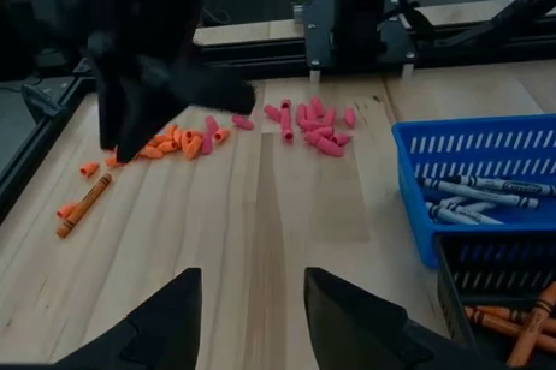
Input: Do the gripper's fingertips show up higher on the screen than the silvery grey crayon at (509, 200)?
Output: no
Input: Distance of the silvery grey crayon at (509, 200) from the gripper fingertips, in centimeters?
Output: 28.4
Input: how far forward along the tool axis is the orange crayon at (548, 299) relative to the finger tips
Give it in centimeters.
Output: 10.4
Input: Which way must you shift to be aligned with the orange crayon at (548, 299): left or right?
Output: right
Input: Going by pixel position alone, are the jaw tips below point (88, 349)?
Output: no
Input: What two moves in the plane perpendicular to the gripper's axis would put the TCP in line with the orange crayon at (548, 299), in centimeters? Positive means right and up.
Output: 18.2, -6.8
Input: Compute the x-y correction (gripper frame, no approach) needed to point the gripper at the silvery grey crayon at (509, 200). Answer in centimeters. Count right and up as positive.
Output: 20.8, -3.2
